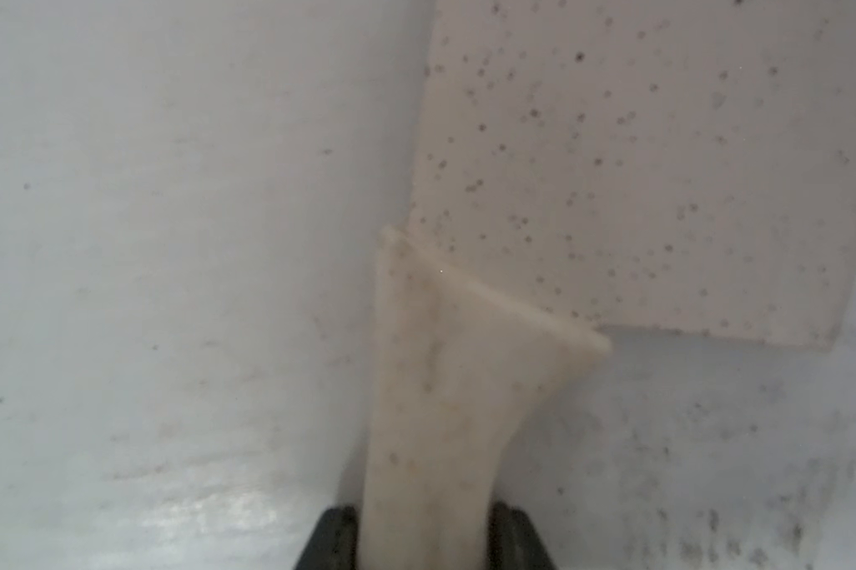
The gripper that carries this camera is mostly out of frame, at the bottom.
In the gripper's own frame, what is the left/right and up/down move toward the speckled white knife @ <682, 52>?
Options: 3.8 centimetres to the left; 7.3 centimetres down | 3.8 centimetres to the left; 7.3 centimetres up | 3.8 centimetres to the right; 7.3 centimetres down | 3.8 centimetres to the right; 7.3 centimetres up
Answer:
3.8 centimetres to the right; 7.3 centimetres up
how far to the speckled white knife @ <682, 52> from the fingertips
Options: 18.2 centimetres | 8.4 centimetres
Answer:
8.4 centimetres
